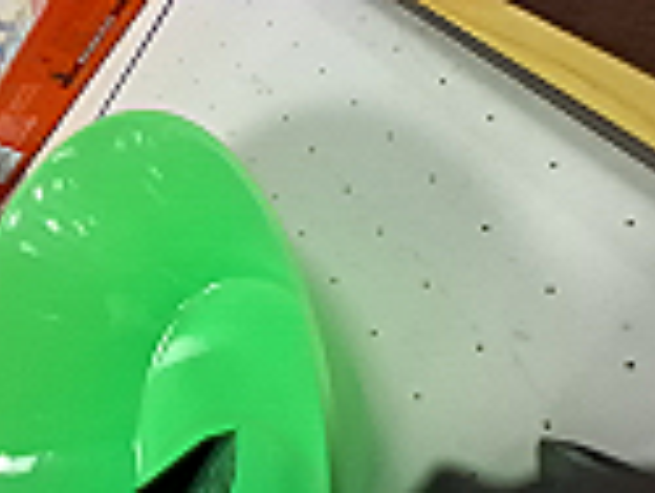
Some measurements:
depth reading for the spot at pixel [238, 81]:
230mm
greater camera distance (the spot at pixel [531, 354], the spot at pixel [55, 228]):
the spot at pixel [55, 228]
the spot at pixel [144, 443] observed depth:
207mm
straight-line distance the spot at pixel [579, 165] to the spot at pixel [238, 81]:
161mm
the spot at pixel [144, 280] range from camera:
200mm
